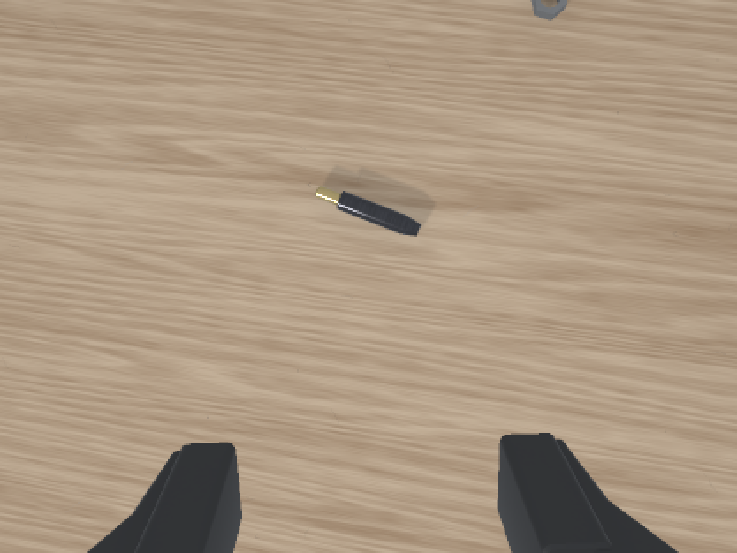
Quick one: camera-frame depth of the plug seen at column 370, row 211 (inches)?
11.2 in.
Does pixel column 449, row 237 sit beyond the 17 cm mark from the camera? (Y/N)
Y.
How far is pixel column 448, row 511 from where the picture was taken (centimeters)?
28.8 cm.
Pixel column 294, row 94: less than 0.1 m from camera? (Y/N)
N.
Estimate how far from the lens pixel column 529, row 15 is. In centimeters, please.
28.7 cm.
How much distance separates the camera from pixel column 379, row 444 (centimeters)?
29.1 cm.
